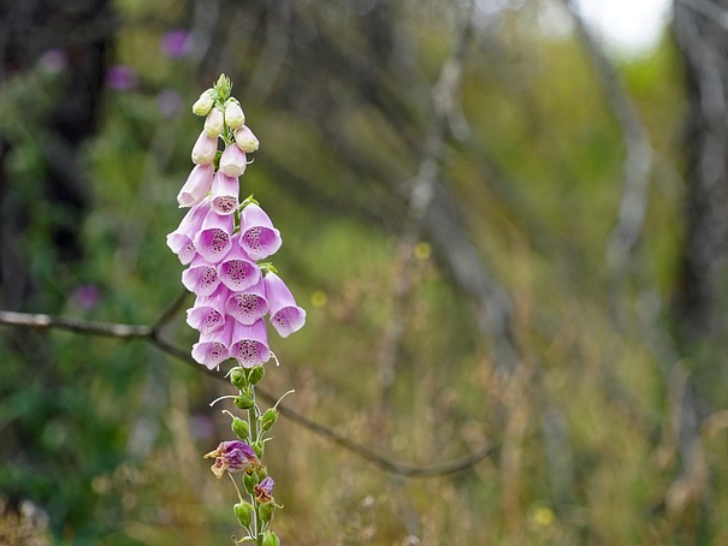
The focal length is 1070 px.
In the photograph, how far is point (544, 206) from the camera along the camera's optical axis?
25.9 feet

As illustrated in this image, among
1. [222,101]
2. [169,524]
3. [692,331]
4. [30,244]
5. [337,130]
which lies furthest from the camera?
[692,331]

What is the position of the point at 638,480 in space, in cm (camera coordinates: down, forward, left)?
(66, 341, -87)

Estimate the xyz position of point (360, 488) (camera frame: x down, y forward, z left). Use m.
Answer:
(0.53, 2.62, 0.01)

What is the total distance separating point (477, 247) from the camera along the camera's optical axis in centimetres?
491

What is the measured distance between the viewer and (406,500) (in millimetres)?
2762

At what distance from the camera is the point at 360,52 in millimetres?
4285

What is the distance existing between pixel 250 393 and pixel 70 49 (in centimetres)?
295

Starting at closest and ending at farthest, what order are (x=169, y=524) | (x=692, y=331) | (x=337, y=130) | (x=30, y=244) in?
(x=169, y=524), (x=30, y=244), (x=337, y=130), (x=692, y=331)

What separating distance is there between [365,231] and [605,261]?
2.04 m

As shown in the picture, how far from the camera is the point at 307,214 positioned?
520cm

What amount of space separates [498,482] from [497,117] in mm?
3453

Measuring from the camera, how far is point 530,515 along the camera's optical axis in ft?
10.4

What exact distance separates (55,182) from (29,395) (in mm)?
969

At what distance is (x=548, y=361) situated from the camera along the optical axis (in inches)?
193

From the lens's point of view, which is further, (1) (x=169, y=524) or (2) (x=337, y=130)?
(2) (x=337, y=130)

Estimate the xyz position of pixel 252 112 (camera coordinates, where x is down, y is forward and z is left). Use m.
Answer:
(-0.70, 4.67, 0.49)

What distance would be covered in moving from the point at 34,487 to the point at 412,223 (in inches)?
53.2

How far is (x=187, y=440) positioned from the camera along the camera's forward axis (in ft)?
10.5

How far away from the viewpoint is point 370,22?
13.7 ft

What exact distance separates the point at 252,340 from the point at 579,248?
461 cm

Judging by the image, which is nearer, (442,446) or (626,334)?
(442,446)

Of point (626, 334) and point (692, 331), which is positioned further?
point (692, 331)
